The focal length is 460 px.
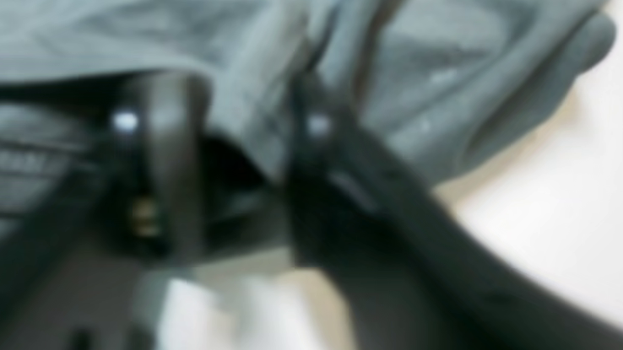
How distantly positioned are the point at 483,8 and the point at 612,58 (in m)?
0.082

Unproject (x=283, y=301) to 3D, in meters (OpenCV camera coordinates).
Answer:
(-0.010, 0.041, 0.155)

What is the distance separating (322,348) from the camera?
0.508 feet

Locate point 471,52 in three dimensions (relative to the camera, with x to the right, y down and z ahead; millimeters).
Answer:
(47, -37, 145)

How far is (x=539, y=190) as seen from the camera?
0.605ft

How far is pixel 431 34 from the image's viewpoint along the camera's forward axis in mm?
145

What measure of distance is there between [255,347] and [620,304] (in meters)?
0.128

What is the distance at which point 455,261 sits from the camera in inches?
2.58

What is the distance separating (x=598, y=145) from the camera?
0.194 m

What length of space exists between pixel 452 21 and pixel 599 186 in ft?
0.295

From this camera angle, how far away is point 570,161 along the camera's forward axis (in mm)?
190

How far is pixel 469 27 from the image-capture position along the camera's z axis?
151 millimetres

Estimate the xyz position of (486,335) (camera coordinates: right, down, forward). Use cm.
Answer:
(1.9, 1.8, 5.7)

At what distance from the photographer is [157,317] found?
14.5cm

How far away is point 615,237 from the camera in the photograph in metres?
0.187

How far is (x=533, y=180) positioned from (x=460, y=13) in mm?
70
